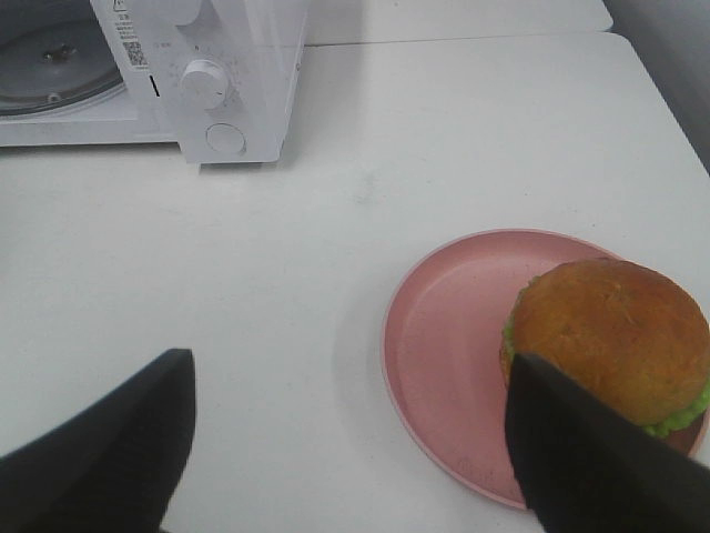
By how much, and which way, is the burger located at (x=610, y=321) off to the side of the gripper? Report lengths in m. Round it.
0.13 metres to the right
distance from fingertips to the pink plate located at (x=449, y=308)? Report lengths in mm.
301 millimetres
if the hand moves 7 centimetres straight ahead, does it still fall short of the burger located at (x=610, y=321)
yes
